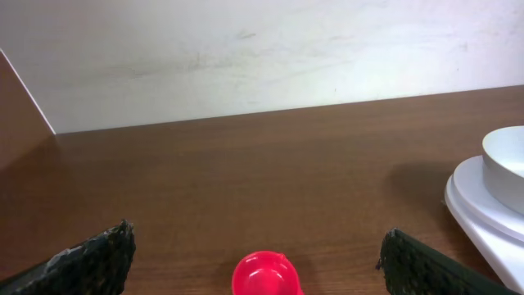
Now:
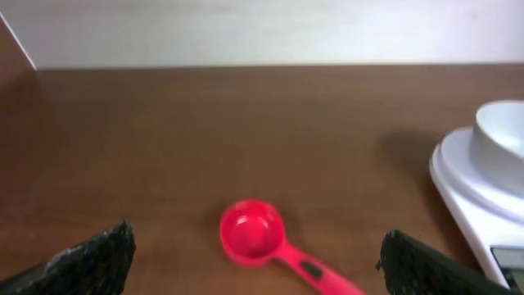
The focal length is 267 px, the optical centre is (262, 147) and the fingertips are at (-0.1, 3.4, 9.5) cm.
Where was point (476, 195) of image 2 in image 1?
[500, 226]
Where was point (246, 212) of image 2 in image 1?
[259, 264]
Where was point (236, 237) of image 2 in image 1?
[249, 290]
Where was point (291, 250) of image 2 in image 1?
out of view
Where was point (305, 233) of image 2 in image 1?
[321, 281]
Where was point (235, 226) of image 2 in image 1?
[248, 279]
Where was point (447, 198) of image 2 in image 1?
[470, 232]
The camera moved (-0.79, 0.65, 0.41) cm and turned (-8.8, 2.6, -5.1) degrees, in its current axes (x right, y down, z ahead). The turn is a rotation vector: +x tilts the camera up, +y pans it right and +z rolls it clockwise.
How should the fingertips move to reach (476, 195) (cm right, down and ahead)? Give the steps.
Match in image 1: (500, 226)
Lens distortion: small
Corrected for the turn = (500, 226) rotated by (8.8, -2.6, 5.1) degrees = (465, 200)
Parallax in x = 465 - 476 = -11 px
Pixels from centre = 465 - 262 = 203 px
Depth = (focal length * move right - pixels from centre * move ahead) / parallax = (267 * (-0.79) - 203 * 0.41) / (-11) = (-210.93 - 83.23) / (-11) = -294.16 / (-11) = 26.7 cm
Right of the camera ≈ 21.8 cm
Down from the camera ≈ 4.8 cm
Offset = (right, down, depth) - fingertips = (21.8, 4.8, 26.7) - (-0.1, 3.4, 9.5) = (21.9, 1.4, 17.2) cm
Is that point where the fingertips would close? no
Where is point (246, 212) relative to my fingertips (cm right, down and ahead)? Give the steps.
Match in image 1: (259, 264)
Lens distortion: small
Corrected for the turn = (259, 264) rotated by (8.8, -2.6, 5.1) degrees = (239, 217)
Parallax in x = 239 - 246 = -7 px, too small to triangulate
Depth by eye ≈ 25.9 cm
Right of the camera = (x - centre x) * depth / focal length = (246 - 262) * 25.9 / 267 = -1.6 cm
Down from the camera = (y - centre y) * depth / focal length = (212 - 147) * 25.9 / 267 = 6.3 cm
Offset = (right, down, depth) - fingertips = (-1.6, 6.3, 25.9) - (-0.1, 3.4, 9.5) = (-1.5, 2.9, 16.4) cm
Is that point where the fingertips would close? no
